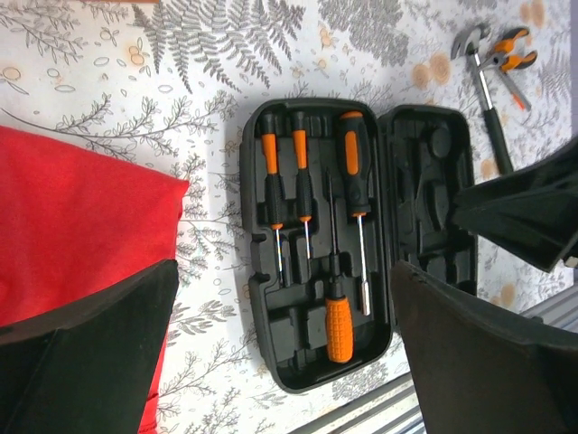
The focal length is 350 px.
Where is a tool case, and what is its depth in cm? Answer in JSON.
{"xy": [420, 153], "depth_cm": 39.0}
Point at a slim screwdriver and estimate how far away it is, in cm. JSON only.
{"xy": [274, 187], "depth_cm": 28.9}
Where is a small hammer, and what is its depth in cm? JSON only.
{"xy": [466, 44], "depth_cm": 44.3}
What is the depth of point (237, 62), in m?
0.30
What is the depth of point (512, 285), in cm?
54.6
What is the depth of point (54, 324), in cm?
8.0
